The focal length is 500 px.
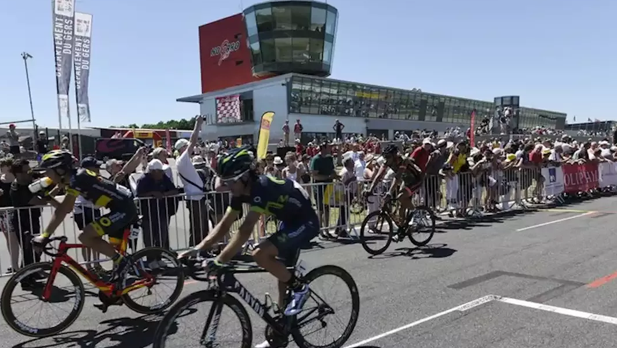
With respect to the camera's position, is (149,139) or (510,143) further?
(149,139)

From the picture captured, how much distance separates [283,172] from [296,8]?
56.1m

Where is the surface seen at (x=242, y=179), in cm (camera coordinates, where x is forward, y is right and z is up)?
(383, -50, -4)

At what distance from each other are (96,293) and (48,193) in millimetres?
1464

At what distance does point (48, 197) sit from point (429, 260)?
5.61m

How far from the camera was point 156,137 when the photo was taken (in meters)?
45.1

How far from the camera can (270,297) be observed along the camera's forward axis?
4.12m

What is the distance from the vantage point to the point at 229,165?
3.81m

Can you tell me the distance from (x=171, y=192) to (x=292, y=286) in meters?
4.59

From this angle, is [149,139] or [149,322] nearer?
[149,322]

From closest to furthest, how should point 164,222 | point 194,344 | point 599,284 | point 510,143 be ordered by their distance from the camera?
point 194,344
point 599,284
point 164,222
point 510,143

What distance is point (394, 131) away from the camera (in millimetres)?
72178

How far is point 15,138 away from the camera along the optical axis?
23585mm

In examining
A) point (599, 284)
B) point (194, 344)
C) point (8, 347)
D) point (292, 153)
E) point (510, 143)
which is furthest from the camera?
point (510, 143)

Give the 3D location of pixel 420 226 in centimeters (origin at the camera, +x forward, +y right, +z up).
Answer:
(922, 204, -95)

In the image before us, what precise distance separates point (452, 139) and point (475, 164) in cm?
542

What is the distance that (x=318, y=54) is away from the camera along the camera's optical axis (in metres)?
65.9

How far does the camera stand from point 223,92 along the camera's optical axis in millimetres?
69968

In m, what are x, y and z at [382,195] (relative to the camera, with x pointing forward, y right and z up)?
(11.48, 1.67, -0.49)

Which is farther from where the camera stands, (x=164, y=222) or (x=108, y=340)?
(x=164, y=222)

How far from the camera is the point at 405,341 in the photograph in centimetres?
462

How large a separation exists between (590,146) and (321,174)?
1242cm

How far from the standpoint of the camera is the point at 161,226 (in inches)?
320
